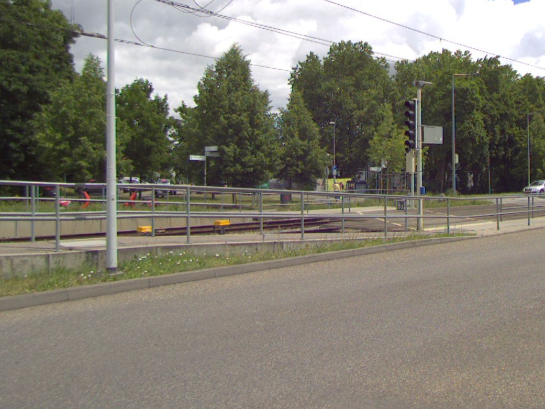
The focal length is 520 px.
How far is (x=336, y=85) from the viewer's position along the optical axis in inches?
2934

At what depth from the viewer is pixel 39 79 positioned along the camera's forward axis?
1077 inches

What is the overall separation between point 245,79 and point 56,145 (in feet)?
37.0

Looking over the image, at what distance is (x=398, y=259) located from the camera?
8.64 meters

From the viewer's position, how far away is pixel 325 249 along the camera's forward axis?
29.7 ft

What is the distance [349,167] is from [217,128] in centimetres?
4791

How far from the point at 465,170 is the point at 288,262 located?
5694 cm

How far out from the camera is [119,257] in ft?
25.3

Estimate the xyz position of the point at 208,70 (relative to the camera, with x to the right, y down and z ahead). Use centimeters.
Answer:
(-378, -775, 3100)

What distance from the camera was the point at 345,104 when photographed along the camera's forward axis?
6989 cm

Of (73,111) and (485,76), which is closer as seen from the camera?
(73,111)

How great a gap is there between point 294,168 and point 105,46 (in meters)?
33.3

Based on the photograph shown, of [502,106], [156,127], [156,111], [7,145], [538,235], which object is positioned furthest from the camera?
[502,106]

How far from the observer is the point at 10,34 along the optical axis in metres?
27.9

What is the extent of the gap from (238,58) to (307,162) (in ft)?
37.8

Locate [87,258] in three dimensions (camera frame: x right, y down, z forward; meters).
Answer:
(-2.43, 0.68, 7.13)

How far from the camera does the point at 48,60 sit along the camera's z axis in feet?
101

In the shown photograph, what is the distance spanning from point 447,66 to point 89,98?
38.8m

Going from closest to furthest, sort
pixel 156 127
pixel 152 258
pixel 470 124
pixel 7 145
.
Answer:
pixel 152 258
pixel 7 145
pixel 156 127
pixel 470 124

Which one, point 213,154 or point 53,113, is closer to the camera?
point 53,113

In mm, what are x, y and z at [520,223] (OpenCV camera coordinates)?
(7264, 542, 14576)

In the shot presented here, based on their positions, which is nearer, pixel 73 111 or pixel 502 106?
pixel 73 111

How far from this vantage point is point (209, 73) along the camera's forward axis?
30.8m
